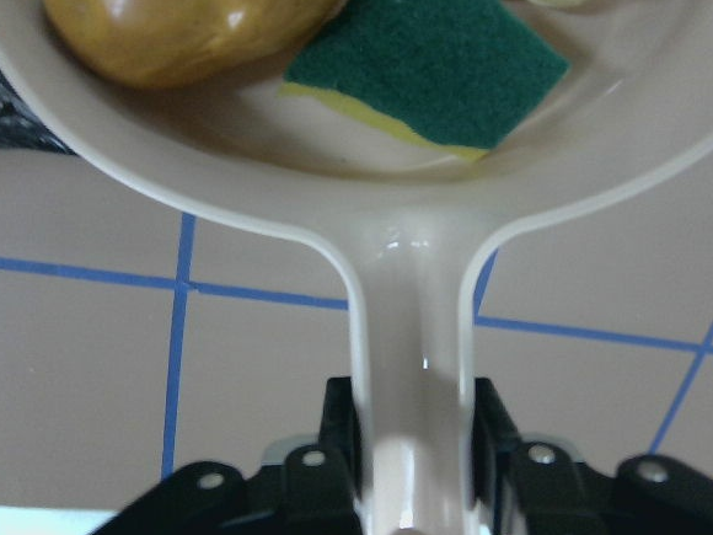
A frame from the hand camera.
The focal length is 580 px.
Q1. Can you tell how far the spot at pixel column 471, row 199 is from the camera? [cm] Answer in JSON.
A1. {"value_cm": 16.0}

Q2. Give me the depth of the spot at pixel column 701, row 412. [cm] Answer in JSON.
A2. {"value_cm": 55.3}

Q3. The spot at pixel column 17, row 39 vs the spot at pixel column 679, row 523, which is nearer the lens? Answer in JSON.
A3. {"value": "spot at pixel column 679, row 523"}

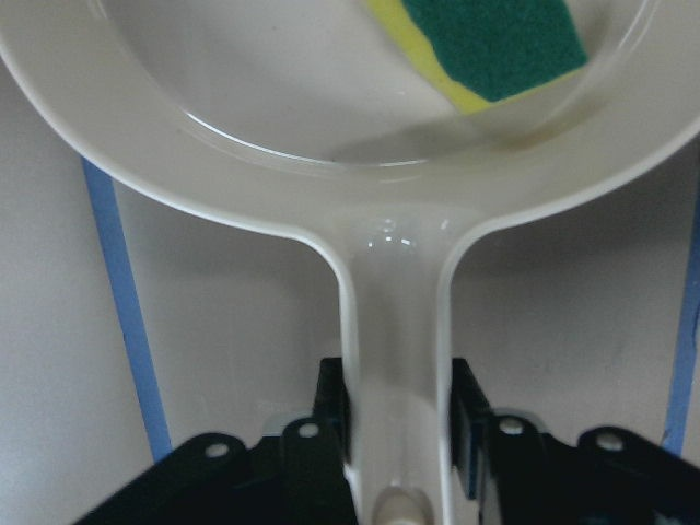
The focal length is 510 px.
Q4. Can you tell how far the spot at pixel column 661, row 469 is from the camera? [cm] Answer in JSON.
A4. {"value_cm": 9.3}

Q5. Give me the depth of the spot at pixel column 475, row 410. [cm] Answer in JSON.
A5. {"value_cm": 12.3}

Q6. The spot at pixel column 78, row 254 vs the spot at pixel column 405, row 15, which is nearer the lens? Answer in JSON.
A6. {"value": "spot at pixel column 405, row 15"}

